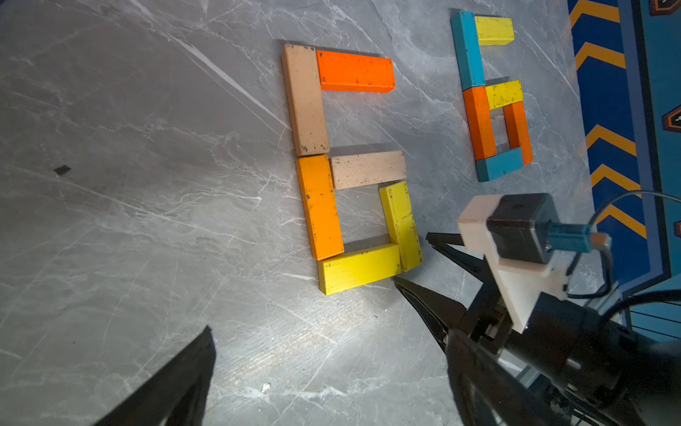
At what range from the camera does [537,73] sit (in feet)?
1.357

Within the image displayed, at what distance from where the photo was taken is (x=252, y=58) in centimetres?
20.5

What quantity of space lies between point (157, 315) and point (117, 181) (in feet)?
0.305

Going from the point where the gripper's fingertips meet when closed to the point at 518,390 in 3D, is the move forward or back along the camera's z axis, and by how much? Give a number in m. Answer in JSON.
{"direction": "back", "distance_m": 0.029}

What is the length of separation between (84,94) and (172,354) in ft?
0.587

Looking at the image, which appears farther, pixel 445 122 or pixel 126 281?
pixel 445 122

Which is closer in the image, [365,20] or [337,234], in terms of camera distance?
[337,234]

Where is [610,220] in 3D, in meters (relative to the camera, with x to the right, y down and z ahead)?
(0.639, 0.024, 0.547)

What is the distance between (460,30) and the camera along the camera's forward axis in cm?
31.0

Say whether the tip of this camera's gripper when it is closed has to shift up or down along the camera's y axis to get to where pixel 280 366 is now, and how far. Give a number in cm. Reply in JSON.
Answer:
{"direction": "down", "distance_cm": 8.0}

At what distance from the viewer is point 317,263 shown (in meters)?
0.228

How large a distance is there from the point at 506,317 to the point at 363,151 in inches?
7.19

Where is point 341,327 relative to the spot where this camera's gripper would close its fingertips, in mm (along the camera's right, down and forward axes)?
(9, 60, 144)

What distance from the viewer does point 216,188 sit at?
7.54 inches

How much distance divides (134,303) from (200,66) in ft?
0.566

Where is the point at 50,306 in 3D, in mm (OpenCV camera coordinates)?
(-177, 57, 149)

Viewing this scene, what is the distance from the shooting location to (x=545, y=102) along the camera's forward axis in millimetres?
426

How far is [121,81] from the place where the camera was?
6.55 inches

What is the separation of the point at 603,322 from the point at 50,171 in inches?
15.24

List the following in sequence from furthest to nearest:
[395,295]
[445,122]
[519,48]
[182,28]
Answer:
[519,48], [445,122], [395,295], [182,28]

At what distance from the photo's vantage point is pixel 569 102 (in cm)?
46.6

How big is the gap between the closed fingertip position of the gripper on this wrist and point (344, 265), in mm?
131

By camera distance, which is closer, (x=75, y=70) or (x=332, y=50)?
(x=75, y=70)

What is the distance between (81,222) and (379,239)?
0.241 m

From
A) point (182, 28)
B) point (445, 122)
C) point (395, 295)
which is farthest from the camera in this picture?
point (445, 122)

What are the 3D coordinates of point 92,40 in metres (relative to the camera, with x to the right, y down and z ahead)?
(-0.162, -0.107, 0.160)

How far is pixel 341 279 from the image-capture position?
0.224 meters
